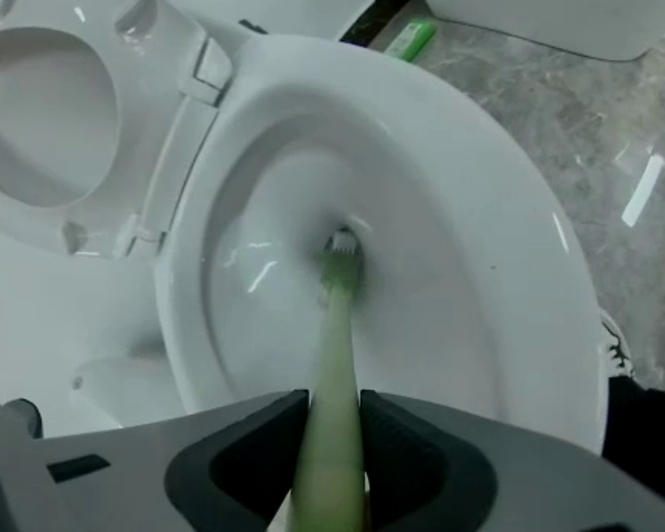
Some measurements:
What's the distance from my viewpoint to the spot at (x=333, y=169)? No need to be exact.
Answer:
304 millimetres
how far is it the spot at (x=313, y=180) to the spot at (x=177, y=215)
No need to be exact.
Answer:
192 millimetres
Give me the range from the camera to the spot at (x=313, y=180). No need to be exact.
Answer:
327 millimetres
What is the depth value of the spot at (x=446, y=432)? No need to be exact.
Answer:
59 millimetres
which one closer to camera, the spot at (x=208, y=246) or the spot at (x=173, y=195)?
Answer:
the spot at (x=173, y=195)
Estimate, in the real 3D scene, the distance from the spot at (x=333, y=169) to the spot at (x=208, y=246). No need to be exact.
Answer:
205 millimetres
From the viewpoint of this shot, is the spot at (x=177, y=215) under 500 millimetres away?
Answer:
yes
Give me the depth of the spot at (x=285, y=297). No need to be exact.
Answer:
336 millimetres
